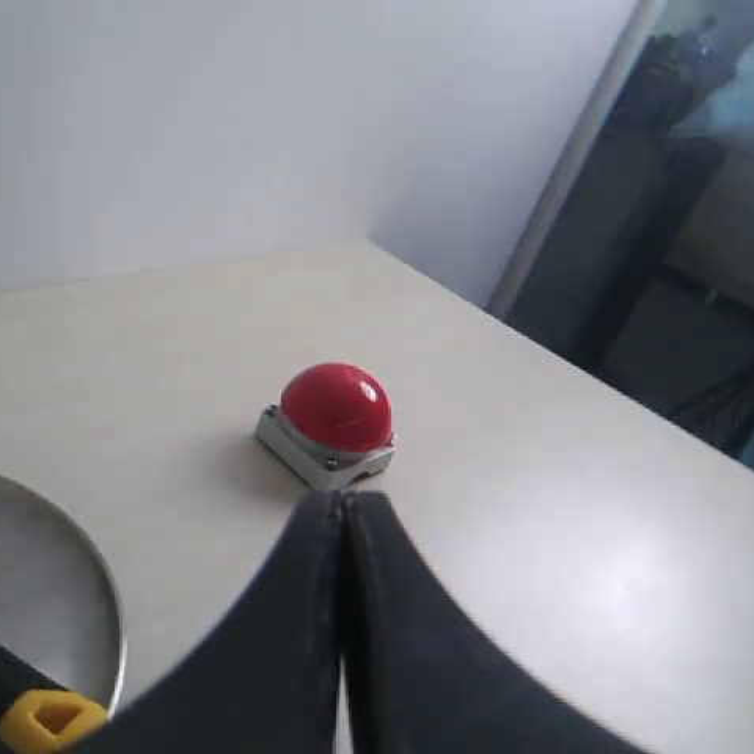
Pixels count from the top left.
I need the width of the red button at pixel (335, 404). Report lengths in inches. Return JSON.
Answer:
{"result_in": 3.3}
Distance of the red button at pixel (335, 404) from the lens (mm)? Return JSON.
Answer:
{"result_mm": 578}
